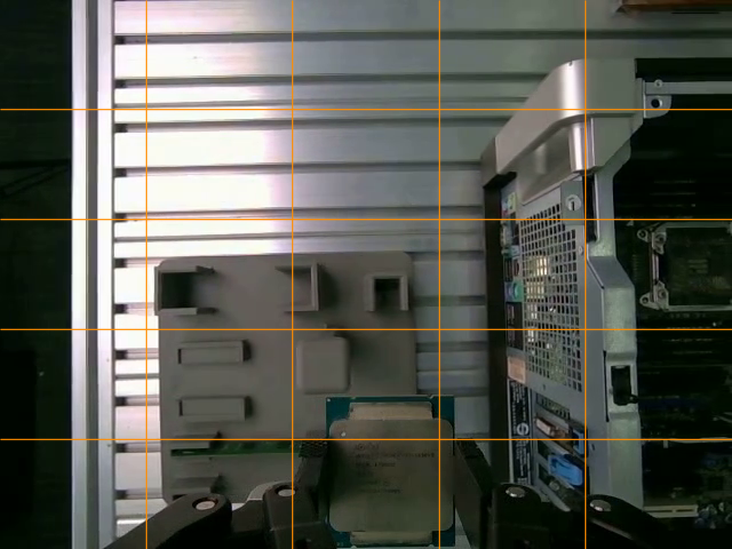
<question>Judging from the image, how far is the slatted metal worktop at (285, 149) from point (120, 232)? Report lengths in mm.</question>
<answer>162 millimetres</answer>
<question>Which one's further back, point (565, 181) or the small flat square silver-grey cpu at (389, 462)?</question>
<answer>Point (565, 181)</answer>
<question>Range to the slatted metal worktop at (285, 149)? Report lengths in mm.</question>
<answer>400 millimetres</answer>
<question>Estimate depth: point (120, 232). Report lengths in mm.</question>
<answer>395 millimetres</answer>
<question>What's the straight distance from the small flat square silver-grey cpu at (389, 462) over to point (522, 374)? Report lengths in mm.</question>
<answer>222 millimetres</answer>
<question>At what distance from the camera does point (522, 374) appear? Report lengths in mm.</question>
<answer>343 millimetres</answer>
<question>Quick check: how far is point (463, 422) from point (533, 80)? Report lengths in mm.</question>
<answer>311 millimetres</answer>
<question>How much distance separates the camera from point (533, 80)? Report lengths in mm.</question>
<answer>406 millimetres</answer>
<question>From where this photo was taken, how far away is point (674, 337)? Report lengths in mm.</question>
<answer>377 millimetres</answer>
